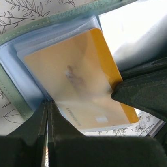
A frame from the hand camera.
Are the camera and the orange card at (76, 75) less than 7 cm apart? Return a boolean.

False

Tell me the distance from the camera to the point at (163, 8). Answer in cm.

10.6

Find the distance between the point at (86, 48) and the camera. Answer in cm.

10.0

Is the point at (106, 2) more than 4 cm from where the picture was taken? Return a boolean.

True

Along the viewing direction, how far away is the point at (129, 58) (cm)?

11.9

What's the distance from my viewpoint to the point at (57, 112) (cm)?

11.0

